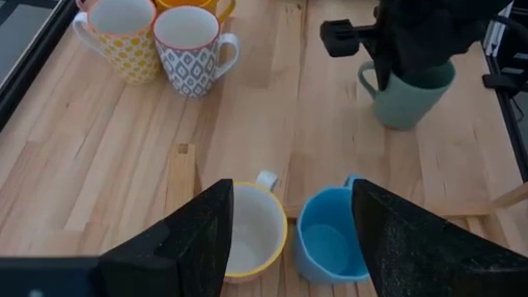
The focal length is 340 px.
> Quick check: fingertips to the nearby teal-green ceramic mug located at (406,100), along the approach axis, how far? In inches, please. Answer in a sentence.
Along the gripper's pointing direction, the nearby teal-green ceramic mug located at (406,100) lies ahead of the fingertips by 13.3 in.
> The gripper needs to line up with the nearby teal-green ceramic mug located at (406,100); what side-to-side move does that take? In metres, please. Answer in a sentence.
For the fingers to line up with the nearby teal-green ceramic mug located at (406,100), the hand should shift 0.171 m to the right.
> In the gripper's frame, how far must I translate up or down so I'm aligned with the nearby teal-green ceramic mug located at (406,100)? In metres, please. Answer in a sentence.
The up/down move of the end effector in its own frame that lines it up with the nearby teal-green ceramic mug located at (406,100) is 0.047 m down.
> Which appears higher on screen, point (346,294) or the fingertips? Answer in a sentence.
The fingertips are higher in the shot.
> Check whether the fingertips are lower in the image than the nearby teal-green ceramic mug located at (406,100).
Yes.
